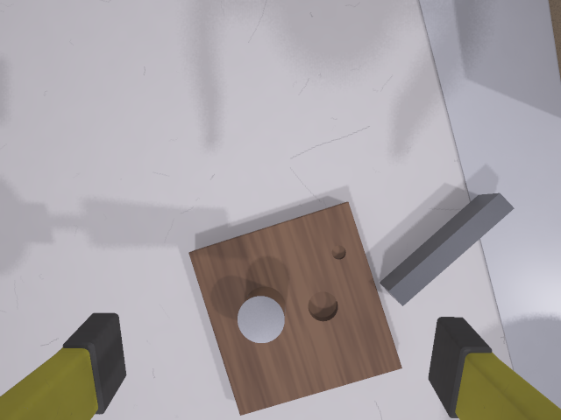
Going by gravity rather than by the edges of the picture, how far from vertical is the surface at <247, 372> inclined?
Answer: 90°
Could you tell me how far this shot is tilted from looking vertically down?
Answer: 3°
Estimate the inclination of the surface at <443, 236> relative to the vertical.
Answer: 1°
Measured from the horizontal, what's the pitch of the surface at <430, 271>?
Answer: 0°
